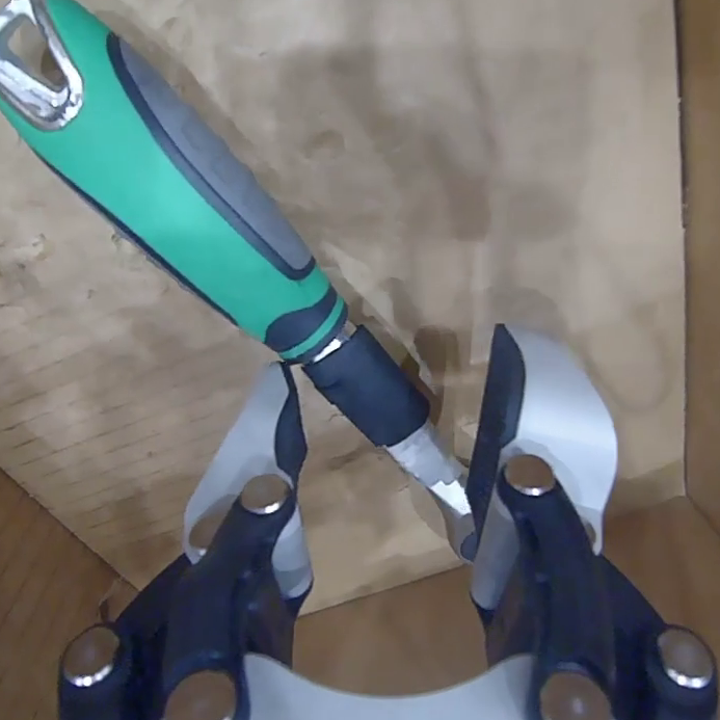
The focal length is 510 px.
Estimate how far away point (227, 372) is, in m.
0.147
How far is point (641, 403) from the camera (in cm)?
17.1
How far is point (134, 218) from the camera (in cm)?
9.7
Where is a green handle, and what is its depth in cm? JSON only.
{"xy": [133, 148], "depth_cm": 9.1}
